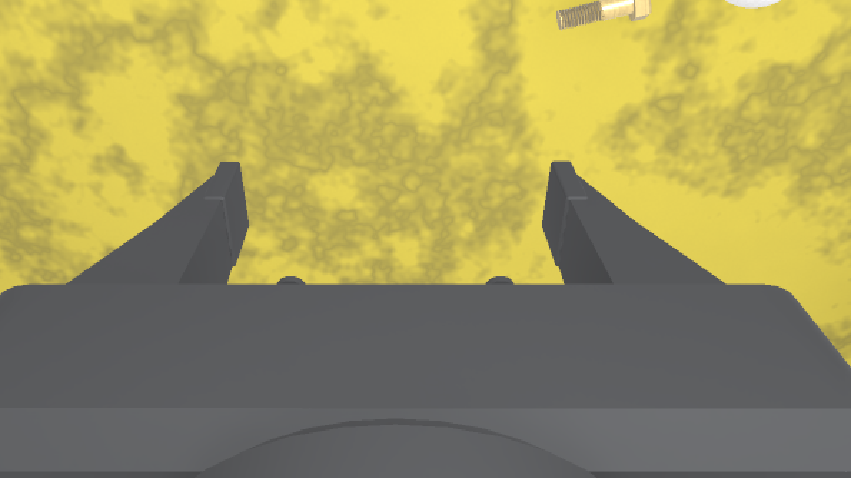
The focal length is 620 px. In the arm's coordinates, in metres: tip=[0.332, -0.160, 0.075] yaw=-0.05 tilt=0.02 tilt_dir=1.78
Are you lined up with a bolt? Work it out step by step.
Bolt: pixel (610, 7)
Spot straight below the gripper: (396, 116)
Offset right in the picture ≈ 0.060 m
Offset up in the picture ≈ 0.037 m
Picture right, in the arm's axes = (cos(yaw), sin(yaw)) = (cos(-0.05), sin(-0.05)) = (0.999, -0.050)
Picture up, in the arm's axes = (-sin(yaw), cos(yaw)) = (0.050, 0.999)
Move = offset right * picture right + offset up * picture up = 0.060 * (0.999, -0.050) + 0.037 * (0.050, 0.999) = (0.062, 0.034) m
New position = tip + move = (0.332, -0.160) + (0.062, 0.034) = (0.394, -0.126) m
Distance to move = sqrt(0.062^2 + 0.034^2) = 0.071 m
Lined up (within 0.02 m)? 0.071 >= 0.02, so no
